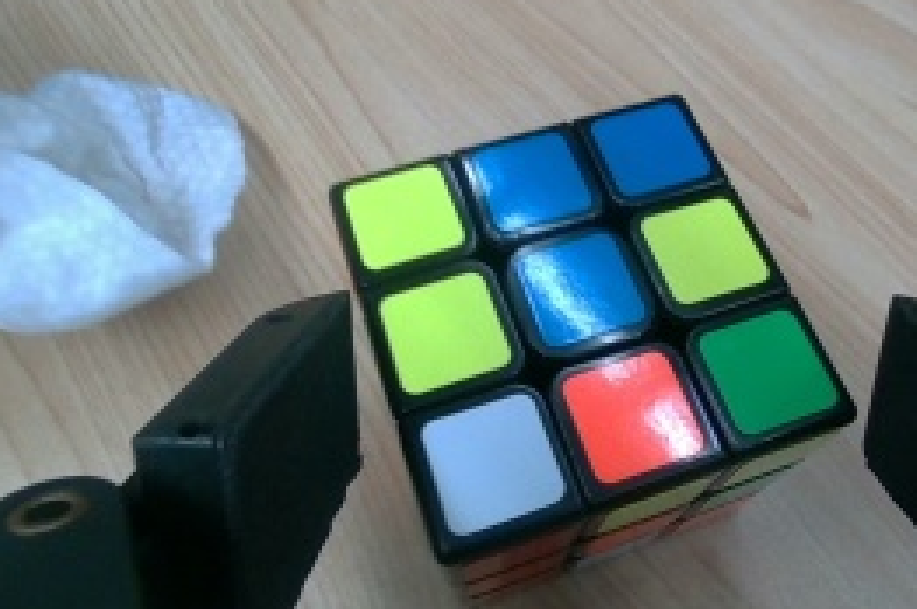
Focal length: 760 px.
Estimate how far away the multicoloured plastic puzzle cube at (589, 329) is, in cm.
8.7
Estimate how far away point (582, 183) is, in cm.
9.3
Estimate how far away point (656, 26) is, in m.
0.201
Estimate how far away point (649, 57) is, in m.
0.196
